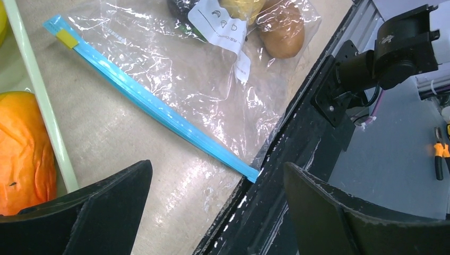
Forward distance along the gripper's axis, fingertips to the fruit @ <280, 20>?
The fruit @ <280, 20> is 23.5 cm ahead.
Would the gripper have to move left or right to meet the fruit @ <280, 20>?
I'm going with right.
